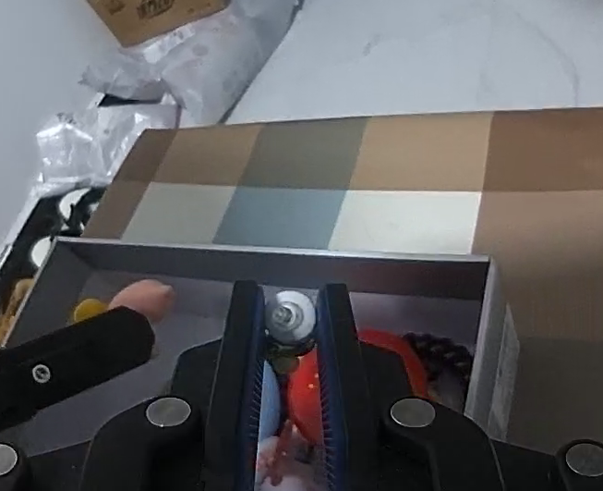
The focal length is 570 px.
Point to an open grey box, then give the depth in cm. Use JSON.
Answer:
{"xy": [494, 343], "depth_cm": 14.1}

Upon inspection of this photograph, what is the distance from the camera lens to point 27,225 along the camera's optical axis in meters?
1.02

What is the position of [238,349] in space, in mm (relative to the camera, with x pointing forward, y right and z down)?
(98, -11, 18)

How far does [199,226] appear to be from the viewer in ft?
0.95

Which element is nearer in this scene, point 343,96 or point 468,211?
point 468,211

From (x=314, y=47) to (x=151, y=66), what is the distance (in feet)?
1.04

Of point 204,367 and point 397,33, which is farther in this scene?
point 397,33

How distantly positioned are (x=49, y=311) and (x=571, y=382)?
0.664 ft

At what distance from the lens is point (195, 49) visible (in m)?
0.98

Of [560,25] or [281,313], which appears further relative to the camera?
[560,25]

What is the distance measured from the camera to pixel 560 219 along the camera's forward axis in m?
0.20

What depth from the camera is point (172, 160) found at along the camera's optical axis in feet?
1.07

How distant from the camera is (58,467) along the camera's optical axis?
73 millimetres

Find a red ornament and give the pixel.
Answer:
(309,389)

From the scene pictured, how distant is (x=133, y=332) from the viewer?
0.16 m

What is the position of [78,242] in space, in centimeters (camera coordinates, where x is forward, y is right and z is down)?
(22.2, -9.1, 0.1)

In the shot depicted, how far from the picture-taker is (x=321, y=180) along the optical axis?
0.885 feet

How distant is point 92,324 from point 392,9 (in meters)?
0.99

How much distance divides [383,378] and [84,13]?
1203 mm
